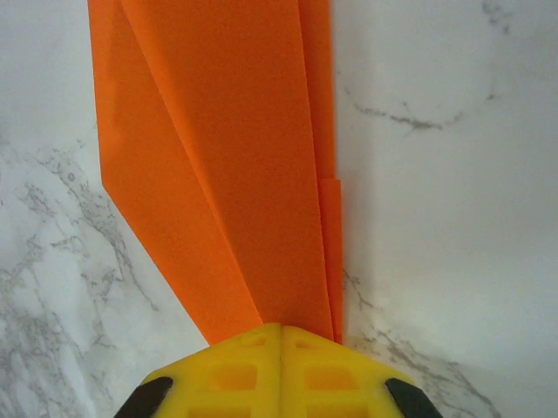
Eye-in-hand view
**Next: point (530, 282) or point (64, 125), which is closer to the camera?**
Point (530, 282)

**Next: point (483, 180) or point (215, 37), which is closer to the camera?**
Point (483, 180)

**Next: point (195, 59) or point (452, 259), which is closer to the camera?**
Point (452, 259)

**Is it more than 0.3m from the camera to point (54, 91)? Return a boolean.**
False

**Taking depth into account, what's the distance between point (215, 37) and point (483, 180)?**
~0.071m

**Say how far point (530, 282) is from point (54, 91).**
~0.180m

